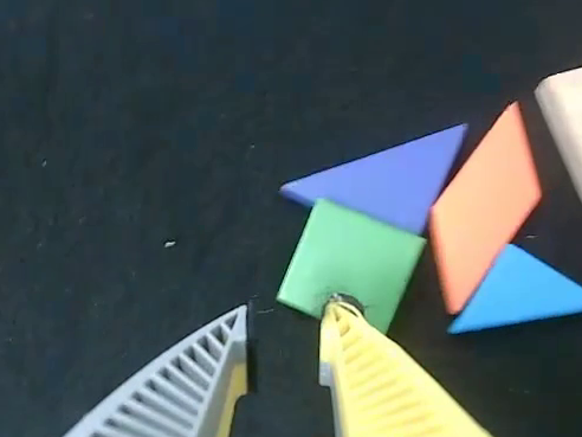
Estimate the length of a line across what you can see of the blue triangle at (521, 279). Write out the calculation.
Physical size ~ 2.2 cm
Edges: (516, 246), (529, 320)
Size in the image = sqrt((529 - 516)**2 + (320 - 246)**2) = 75 px
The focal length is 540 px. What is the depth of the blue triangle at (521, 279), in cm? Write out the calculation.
Distance from the camera = focal length * physical size / size in the image = 540 * 2.2 / 75 = 15.8 cm
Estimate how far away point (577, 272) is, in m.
0.169
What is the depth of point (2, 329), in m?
0.172
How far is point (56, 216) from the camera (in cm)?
18.2
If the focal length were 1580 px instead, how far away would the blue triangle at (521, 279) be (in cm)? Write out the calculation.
Distance from the camera = focal length * physical size / size in the image = 1580 * 2.2 / 75 = 46.3 cm
